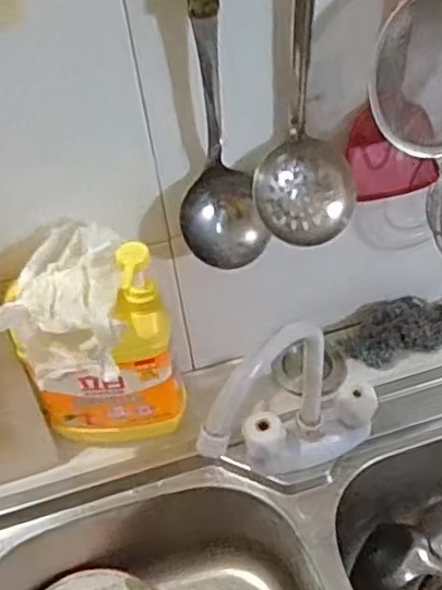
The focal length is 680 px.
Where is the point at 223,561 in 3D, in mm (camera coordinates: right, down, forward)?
(2, 321, 788)

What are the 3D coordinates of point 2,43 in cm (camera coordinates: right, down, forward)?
(-16.2, -18.6, 52.7)

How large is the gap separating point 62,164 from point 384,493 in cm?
59.0

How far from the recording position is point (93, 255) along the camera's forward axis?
605 mm

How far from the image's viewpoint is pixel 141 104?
576 mm

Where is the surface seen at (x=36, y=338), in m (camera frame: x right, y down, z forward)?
(-0.163, 0.039, 0.602)

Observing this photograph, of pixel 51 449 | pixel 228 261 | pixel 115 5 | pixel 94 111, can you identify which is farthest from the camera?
pixel 51 449

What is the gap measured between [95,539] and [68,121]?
47.7 cm

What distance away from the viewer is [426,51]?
1.973 ft

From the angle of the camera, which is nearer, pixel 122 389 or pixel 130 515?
pixel 122 389

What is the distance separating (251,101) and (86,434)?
0.40 metres

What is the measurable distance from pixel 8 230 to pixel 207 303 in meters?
0.31

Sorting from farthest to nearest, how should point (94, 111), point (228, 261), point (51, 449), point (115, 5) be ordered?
point (51, 449)
point (228, 261)
point (94, 111)
point (115, 5)

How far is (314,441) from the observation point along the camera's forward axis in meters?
0.69

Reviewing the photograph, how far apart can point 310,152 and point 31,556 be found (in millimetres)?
514

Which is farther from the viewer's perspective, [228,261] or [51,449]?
[51,449]

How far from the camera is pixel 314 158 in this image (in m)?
0.63

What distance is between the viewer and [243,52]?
711 mm

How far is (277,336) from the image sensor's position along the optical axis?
1.691 feet

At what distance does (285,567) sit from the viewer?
0.75m

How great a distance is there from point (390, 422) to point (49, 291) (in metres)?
0.41

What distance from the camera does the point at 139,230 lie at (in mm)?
652

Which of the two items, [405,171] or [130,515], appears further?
[130,515]
